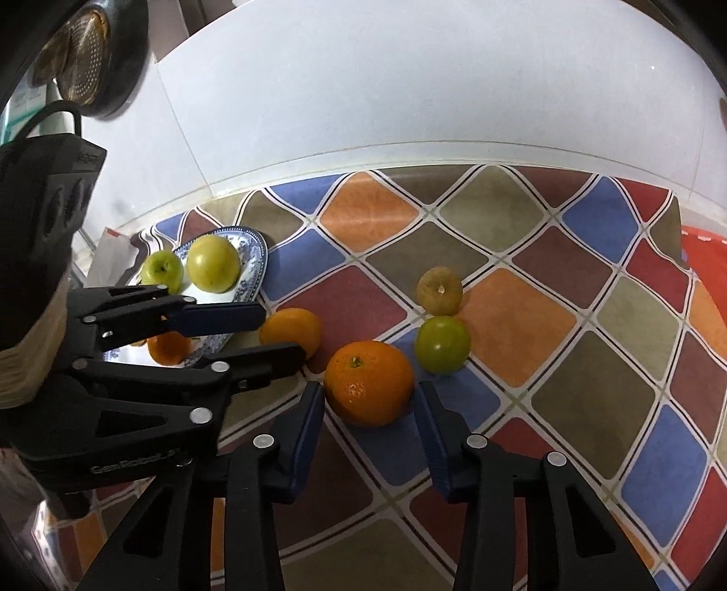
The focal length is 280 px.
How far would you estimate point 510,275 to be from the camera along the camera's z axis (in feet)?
0.57

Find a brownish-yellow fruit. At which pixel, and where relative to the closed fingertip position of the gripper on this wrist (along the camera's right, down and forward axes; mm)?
[440, 291], offset (39, -48, 20)

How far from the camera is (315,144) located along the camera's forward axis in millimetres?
230

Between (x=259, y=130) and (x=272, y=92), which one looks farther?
(x=259, y=130)

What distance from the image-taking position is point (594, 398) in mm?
108

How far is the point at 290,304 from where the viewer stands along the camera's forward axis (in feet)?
0.64

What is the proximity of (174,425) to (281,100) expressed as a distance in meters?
0.26

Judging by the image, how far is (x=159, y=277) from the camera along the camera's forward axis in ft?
0.71

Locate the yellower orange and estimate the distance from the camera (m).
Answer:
(291, 332), 0.146 m

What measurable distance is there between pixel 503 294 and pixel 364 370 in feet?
0.35

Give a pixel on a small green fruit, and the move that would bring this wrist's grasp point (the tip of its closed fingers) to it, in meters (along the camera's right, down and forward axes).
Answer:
(443, 345), offset (0.035, -0.021, -0.001)

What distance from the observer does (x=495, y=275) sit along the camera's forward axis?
17.6 cm

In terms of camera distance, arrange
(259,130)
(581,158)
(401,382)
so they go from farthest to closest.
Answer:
1. (259,130)
2. (581,158)
3. (401,382)

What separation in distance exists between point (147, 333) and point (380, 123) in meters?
0.23

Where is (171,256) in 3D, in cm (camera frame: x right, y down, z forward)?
(-19.8, -5.7, 23.0)

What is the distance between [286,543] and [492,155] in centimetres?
30.9

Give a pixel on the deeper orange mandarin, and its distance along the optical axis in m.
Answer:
(369,382), 0.111 m

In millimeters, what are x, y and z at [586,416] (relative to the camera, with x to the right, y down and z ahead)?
(113, 53, 104)

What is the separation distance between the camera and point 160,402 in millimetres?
76

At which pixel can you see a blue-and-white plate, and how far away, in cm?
(261, 254), 22.6 cm

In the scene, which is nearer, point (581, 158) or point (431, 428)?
point (431, 428)

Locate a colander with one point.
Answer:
(86, 54)

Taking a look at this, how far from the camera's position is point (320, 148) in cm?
23.4
